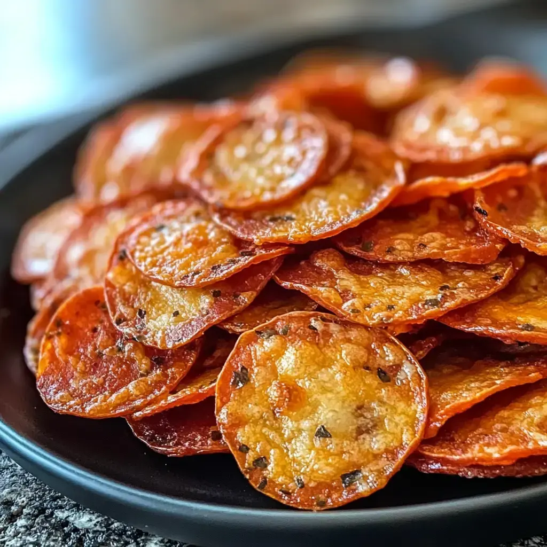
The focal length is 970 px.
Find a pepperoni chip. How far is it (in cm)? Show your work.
Position in the image: (393, 286)
Edges: (277, 281), (502, 286)
Span in pixels = √((502 - 277)² + (286 - 281)²) = 225 px
Real span ≈ 3.9 cm
Distance from the camera = focal length · real span / span in pixels = 970 · 3.9 / 225 = 16.8 cm
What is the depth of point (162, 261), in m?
0.178
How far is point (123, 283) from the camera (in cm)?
18.1
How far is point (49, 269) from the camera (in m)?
0.210
